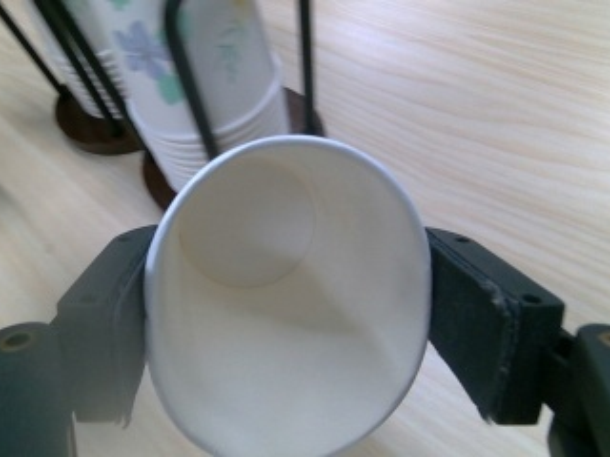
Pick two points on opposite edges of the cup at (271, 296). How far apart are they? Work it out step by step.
Actual span: about 6.2 cm
Endpoints: (145, 296), (429, 296)
Span in the image = 429 - 145 = 284 px
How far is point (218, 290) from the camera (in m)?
0.161
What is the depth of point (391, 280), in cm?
10.6
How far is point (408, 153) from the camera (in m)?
0.224
